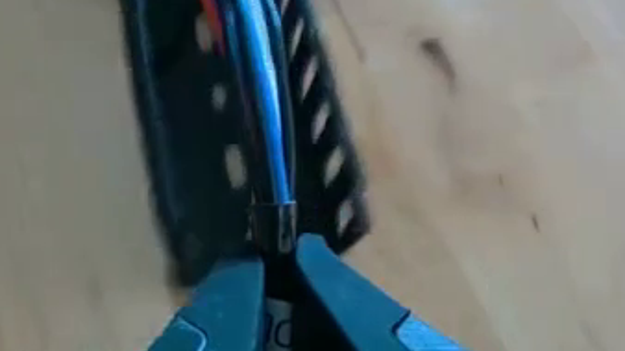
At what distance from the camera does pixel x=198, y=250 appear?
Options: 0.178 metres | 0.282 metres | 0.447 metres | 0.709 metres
0.178 metres
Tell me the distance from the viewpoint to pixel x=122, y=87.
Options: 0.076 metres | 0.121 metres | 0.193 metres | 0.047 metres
0.193 metres
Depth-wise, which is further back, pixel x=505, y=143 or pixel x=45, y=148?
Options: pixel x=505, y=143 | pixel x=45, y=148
pixel x=505, y=143
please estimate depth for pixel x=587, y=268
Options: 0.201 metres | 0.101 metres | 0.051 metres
0.201 metres
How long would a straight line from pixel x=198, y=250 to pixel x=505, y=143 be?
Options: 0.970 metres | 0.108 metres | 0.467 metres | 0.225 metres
0.108 metres
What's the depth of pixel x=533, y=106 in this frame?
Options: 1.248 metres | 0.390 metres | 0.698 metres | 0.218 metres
0.218 metres
